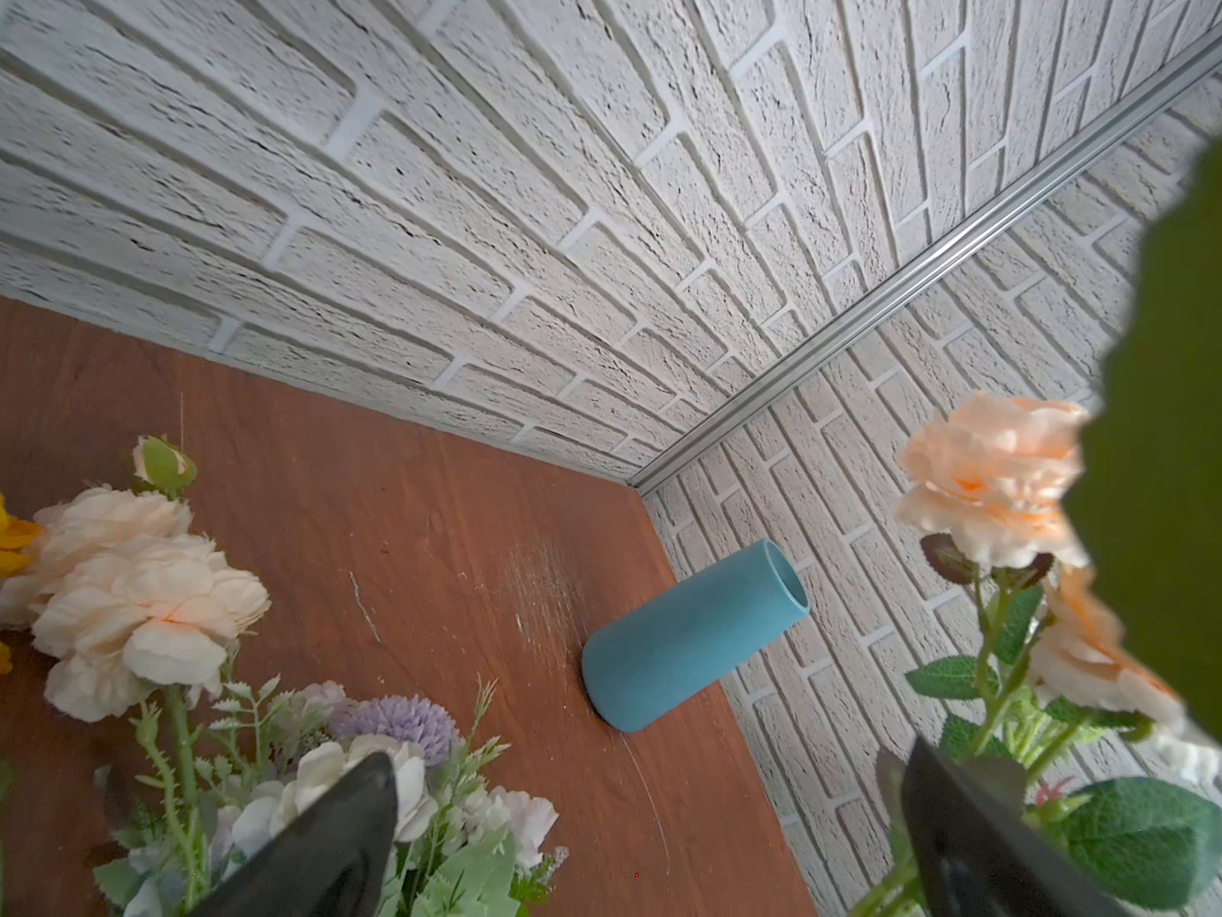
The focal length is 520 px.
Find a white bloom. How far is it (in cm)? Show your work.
Location: (149, 613)
Endpoints: (127, 541), (167, 683)
Apparent size = sqrt((167 - 127)**2 + (683 - 541)**2) = 148 px
Actual size ~ 6.1 cm
Depth = focal length * actual size / apparent size = 520 * 6.1 / 148 = 21.4 cm
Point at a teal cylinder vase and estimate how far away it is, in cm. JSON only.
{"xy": [658, 654], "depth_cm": 46.3}
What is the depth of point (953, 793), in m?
0.079
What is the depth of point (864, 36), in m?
0.414
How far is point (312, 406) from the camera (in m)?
0.420
